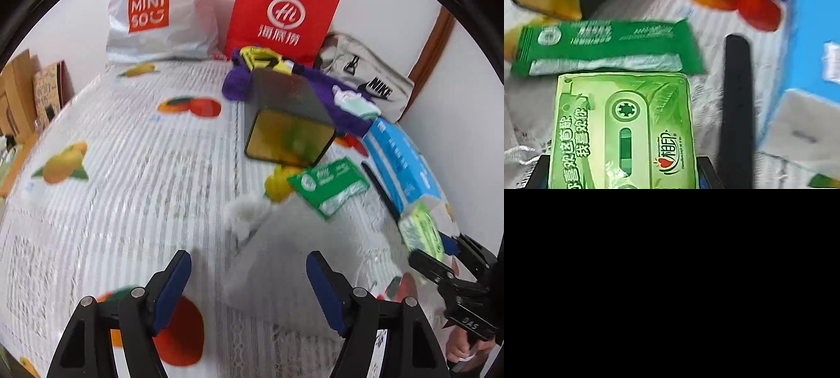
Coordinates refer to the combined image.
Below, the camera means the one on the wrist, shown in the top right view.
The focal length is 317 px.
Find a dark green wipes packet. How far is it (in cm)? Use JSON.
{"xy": [608, 49], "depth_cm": 21.5}
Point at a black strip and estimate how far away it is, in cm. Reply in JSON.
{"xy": [736, 103], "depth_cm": 18.5}
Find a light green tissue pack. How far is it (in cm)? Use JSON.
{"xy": [623, 165], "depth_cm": 10.3}
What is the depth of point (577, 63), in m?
0.207
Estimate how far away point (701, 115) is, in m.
0.181
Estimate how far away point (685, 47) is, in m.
0.213
